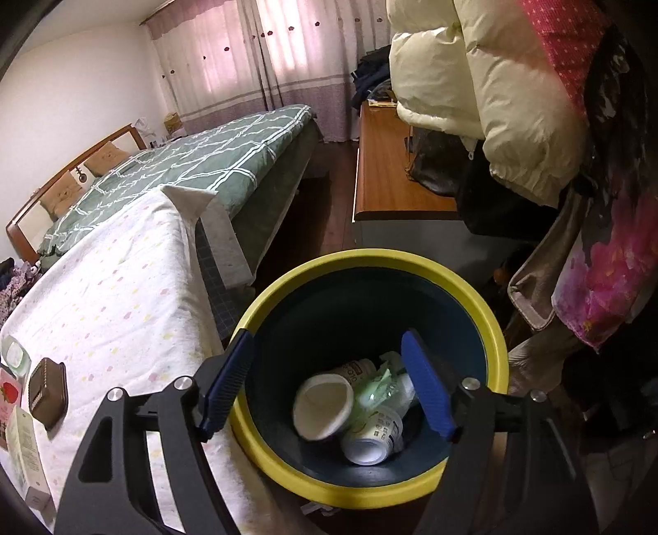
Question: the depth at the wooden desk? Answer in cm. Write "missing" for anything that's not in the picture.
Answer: 66.8

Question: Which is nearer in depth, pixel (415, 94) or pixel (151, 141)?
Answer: pixel (415, 94)

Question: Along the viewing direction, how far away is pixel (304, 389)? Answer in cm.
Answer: 26.8

